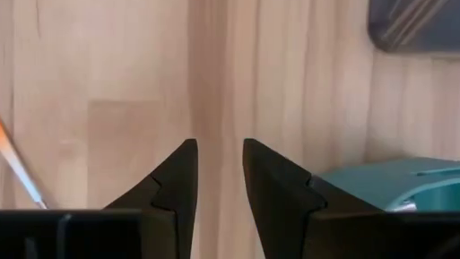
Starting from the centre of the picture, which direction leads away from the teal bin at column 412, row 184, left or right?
left

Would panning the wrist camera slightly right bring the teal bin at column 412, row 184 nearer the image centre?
yes

